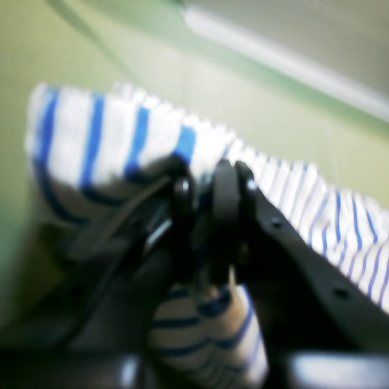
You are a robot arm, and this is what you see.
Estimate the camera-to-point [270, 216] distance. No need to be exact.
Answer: roughly 3 in
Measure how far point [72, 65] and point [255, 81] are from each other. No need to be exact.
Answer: roughly 11 in
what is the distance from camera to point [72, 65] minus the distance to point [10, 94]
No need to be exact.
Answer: roughly 2 in
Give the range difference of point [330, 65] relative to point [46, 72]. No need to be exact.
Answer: roughly 8 in
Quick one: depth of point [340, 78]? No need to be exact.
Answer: roughly 23 in
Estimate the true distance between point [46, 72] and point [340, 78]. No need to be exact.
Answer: roughly 21 in
